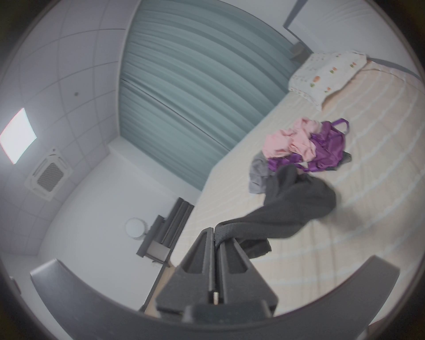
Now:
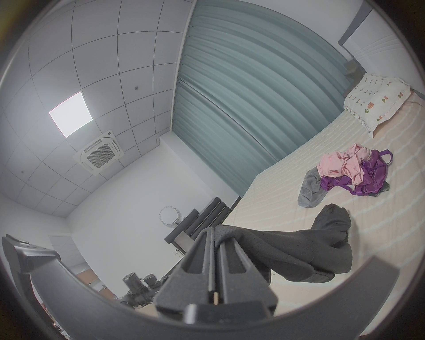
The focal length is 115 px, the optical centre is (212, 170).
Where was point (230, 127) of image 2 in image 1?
[179, 123]
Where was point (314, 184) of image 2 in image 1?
[262, 167]
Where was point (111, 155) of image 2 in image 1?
[59, 174]
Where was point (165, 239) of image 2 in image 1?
[137, 253]
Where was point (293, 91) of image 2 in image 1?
[238, 80]
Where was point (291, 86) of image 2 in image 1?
[235, 75]
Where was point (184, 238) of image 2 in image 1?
[156, 248]
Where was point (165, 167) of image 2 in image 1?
[119, 177]
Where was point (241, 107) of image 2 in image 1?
[187, 101]
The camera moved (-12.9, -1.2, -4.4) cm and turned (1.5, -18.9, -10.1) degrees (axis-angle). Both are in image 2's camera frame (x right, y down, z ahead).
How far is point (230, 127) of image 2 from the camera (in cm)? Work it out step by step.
In image 1: (179, 123)
Lens distortion: small
With the camera's turn undone = (179, 123) rotated by (-1.5, 18.9, 10.1) degrees = (226, 126)
Shift in x = 226 - 230 = -4 px, too small to triangulate
Depth ≈ 199.2 cm
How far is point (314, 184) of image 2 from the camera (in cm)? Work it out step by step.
In image 1: (262, 167)
Lens distortion: too large to triangulate
Depth ≈ 45.0 cm
